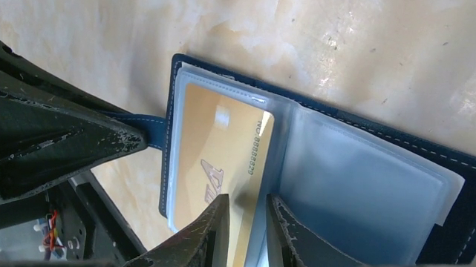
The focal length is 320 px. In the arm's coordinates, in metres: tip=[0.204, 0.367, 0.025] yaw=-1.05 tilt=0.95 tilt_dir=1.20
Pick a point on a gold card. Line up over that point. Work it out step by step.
Gold card: at (226, 126)
Going straight down, the gripper lands at: (247, 200)
Offset right in the picture ≈ -0.009 m
Offset up in the picture ≈ 0.034 m
Picture right, in the arm's axes = (cos(yaw), sin(yaw)) = (cos(-1.05), sin(-1.05)) = (0.498, -0.867)
Picture up, in the arm's axes = (-sin(yaw), cos(yaw)) = (0.867, 0.498)
Move = offset right × picture right + offset up × picture up = -0.009 × (0.498, -0.867) + 0.034 × (0.867, 0.498) = (0.025, 0.025) m
Target = tip + move = (0.204, 0.367) + (0.025, 0.025) = (0.229, 0.392) m
Length of the move = √(0.025² + 0.025²) = 0.035 m
Lined up to begin with (within 0.02 m)? 0.035 ≥ 0.02, so no
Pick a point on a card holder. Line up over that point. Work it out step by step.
Card holder: at (456, 237)
Going straight down, the gripper lands at: (247, 200)
Offset right in the picture ≈ 0.083 m
Offset up in the picture ≈ 0.004 m
Picture right, in the arm's axes = (cos(yaw), sin(yaw)) = (cos(-1.05), sin(-1.05)) = (0.498, -0.867)
Picture up, in the arm's axes = (-sin(yaw), cos(yaw)) = (0.867, 0.498)
Move = offset right × picture right + offset up × picture up = 0.083 × (0.498, -0.867) + 0.004 × (0.867, 0.498) = (0.045, -0.070) m
Target = tip + move = (0.204, 0.367) + (0.045, -0.070) = (0.249, 0.297) m
Length of the move = √(0.045² + (-0.070)²) = 0.083 m
Lined up to begin with (within 0.02 m)? 0.083 ≥ 0.02, so no
